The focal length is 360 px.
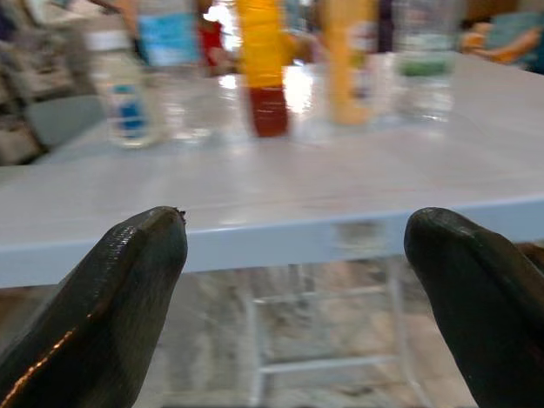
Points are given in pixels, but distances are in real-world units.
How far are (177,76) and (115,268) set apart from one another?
0.40 metres

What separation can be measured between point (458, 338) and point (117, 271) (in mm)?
73

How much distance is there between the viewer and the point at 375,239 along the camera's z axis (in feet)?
0.80

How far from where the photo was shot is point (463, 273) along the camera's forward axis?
74 mm

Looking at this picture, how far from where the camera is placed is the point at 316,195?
282 millimetres

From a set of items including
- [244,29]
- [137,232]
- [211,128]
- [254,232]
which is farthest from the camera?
[211,128]

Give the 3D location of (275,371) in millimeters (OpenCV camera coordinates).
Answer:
(9, 427, 897)

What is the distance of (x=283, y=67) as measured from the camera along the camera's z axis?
1.264 feet

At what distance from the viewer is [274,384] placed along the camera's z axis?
0.92m

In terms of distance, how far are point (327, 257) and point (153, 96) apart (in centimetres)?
29.1

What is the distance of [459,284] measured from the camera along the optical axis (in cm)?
7.6

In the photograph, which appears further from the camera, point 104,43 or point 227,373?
point 227,373

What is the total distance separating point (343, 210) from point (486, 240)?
0.18 meters

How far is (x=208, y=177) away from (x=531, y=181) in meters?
0.27

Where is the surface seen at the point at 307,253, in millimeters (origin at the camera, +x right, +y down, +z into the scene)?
(25, 35, 250)

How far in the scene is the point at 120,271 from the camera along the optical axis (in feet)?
0.21

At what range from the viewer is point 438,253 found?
3.33 inches

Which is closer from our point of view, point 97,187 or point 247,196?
point 247,196

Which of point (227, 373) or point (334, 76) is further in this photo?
point (227, 373)

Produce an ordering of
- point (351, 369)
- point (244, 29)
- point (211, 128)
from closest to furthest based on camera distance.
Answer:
point (244, 29)
point (211, 128)
point (351, 369)

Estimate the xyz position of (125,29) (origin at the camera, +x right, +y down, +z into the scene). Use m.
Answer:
(-0.159, -0.191, 0.388)

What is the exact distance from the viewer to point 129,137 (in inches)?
17.03

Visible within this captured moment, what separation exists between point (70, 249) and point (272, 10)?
11.26 inches
